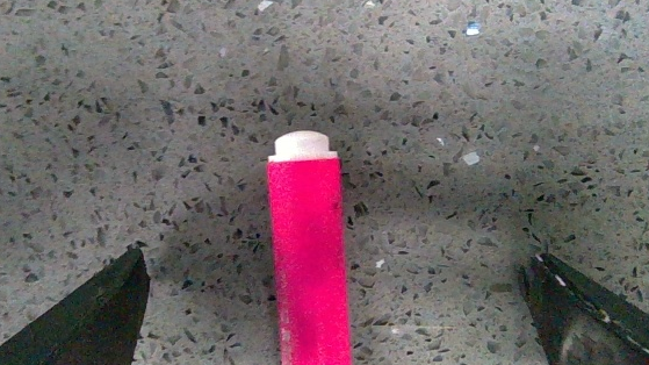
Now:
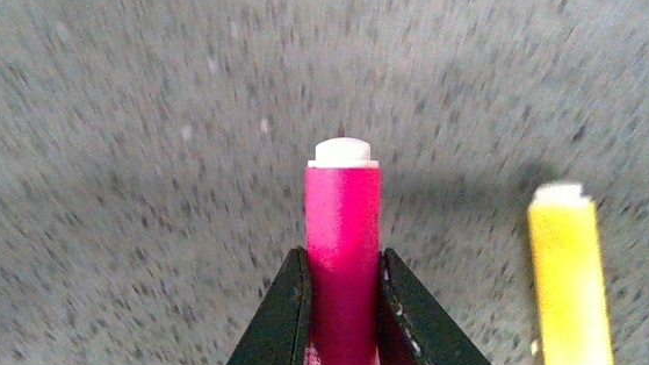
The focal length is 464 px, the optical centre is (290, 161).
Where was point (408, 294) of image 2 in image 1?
on the gripper
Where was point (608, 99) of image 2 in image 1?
out of view
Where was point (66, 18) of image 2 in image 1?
out of view
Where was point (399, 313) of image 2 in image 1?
on the gripper
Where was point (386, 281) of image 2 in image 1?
on the gripper
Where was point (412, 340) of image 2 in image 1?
on the gripper
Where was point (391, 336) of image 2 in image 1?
on the gripper
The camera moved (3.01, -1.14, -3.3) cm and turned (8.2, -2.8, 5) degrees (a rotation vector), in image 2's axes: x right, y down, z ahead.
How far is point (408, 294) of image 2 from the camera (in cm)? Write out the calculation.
Match in image 1: it moves with the camera, so can't triangulate
Depth ≈ 8.1 cm
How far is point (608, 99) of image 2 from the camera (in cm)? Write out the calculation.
Match in image 1: out of view, so can't triangulate
Depth ≈ 14.1 cm
